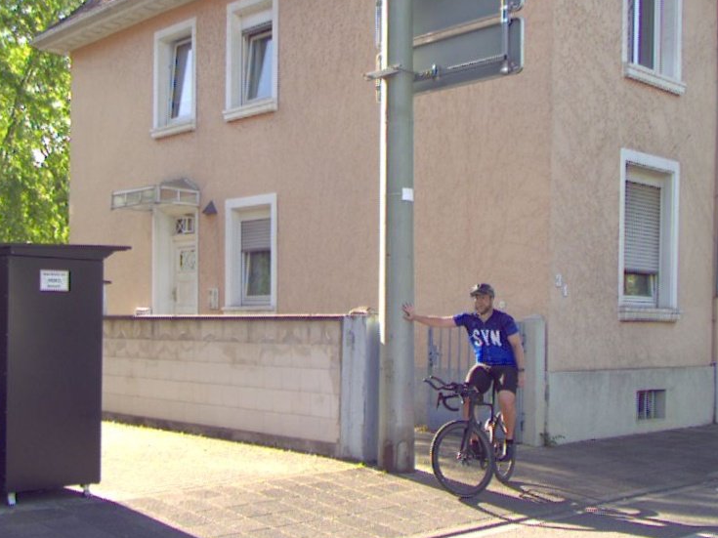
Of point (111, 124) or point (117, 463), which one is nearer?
point (117, 463)

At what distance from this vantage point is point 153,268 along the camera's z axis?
60.1ft

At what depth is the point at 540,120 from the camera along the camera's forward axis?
41.9 ft

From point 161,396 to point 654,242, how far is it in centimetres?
756

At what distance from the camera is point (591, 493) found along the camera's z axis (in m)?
9.37

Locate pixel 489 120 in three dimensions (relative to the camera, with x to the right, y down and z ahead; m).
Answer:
(1.68, -1.88, 13.31)

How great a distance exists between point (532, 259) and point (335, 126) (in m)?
4.03

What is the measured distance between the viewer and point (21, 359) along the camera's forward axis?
7108 mm

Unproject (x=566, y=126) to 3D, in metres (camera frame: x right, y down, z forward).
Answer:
(2.56, -1.72, 12.82)

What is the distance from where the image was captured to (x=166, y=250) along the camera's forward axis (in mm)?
18315

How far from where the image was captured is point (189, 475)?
8454 mm

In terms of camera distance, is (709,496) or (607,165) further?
(607,165)

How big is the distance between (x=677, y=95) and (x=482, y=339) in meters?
6.89

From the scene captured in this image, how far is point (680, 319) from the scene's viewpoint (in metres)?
15.0

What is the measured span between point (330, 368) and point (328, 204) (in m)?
5.28

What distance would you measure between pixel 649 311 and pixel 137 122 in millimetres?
10137

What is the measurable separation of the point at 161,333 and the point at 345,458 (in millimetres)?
3699

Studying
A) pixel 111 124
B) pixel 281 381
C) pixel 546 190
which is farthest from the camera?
pixel 111 124

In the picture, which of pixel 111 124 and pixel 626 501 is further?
pixel 111 124

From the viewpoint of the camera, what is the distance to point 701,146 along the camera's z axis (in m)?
15.6

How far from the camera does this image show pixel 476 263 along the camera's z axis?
13343 mm

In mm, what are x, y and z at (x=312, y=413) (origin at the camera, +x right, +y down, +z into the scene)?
(-526, 1500, 10441)

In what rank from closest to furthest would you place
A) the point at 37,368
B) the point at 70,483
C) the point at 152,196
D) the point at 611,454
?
the point at 37,368 < the point at 70,483 < the point at 611,454 < the point at 152,196
